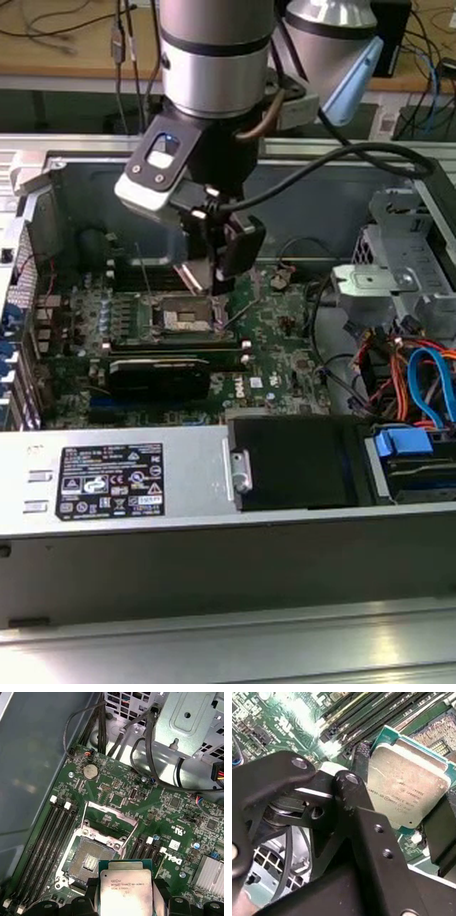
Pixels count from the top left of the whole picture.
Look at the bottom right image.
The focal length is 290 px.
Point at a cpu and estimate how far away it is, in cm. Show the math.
Pixel: (409, 789)
Opposite edges: (368, 762), (437, 802)
Size in pixels = √((437 − 368)² + (802 − 762)²) = 80 px
Actual size ≈ 4.2 cm
Distance = focal length × actual size ÷ size in pixels = 290 × 4.2 ÷ 80 = 15.2 cm
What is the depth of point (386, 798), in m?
0.153
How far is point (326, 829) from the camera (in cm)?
11.2
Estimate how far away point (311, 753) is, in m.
0.248
